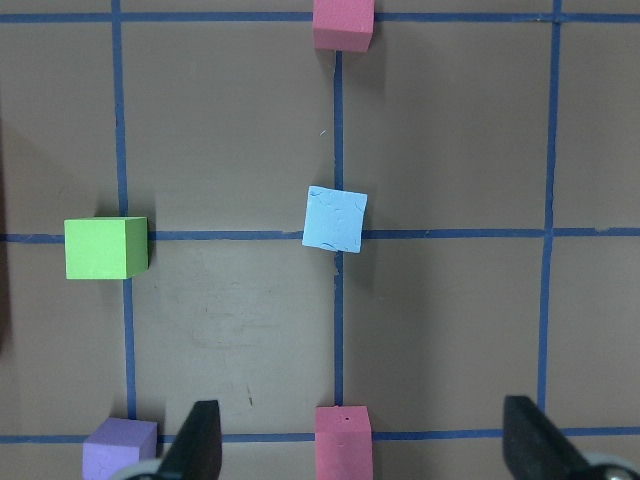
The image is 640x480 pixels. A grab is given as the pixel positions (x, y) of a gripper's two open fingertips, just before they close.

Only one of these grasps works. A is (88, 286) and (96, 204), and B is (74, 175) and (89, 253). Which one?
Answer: A

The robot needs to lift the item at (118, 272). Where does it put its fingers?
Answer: [[106, 209], [112, 282]]

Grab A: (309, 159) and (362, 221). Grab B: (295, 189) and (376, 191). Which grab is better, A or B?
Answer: B

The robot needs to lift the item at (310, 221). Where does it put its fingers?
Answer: [[295, 214], [369, 223]]

